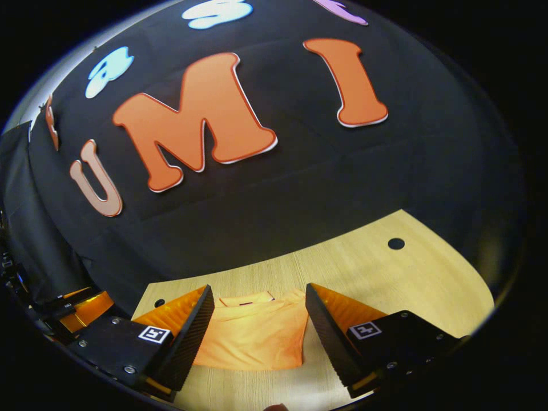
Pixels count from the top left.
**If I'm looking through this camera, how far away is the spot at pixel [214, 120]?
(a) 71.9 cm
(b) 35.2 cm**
(b) 35.2 cm

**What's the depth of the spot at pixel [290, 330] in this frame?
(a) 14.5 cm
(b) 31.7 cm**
(b) 31.7 cm

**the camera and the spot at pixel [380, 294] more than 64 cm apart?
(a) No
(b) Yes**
(a) No

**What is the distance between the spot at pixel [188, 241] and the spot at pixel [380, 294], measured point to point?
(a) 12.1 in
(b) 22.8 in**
(b) 22.8 in

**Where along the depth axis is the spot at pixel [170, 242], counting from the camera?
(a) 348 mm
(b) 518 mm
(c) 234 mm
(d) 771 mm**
(b) 518 mm

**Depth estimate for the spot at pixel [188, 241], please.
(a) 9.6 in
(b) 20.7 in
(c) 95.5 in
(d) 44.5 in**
(b) 20.7 in

